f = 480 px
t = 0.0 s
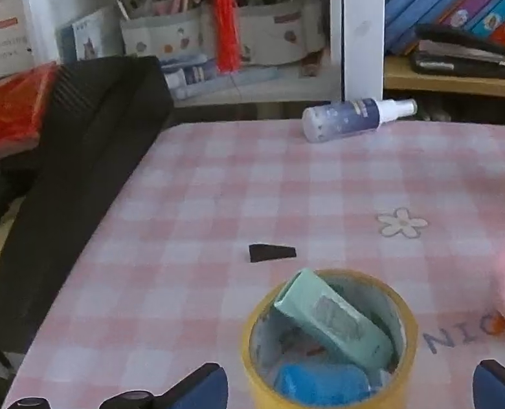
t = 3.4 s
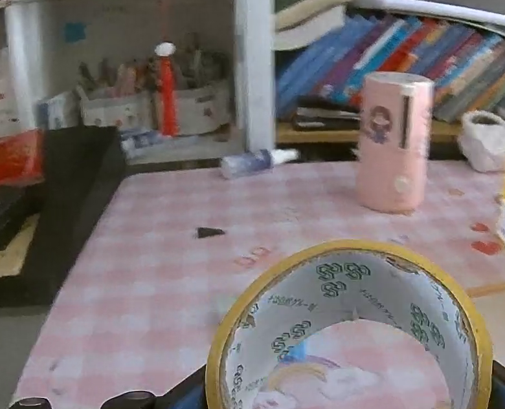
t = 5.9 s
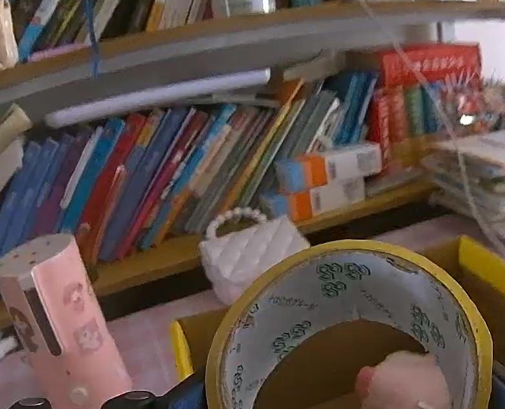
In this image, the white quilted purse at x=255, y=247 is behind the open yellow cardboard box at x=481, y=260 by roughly 248 millimeters.
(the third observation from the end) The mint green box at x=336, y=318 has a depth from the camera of 232 millimeters.
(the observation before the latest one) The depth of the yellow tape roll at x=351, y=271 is 144 millimeters.
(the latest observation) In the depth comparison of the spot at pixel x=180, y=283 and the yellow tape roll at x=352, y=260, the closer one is the yellow tape roll at x=352, y=260.
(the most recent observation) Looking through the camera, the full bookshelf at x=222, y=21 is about 572 millimeters away.
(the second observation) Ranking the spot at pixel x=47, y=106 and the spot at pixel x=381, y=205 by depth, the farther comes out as the spot at pixel x=47, y=106.
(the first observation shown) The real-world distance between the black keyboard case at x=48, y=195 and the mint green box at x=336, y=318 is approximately 268 millimeters.
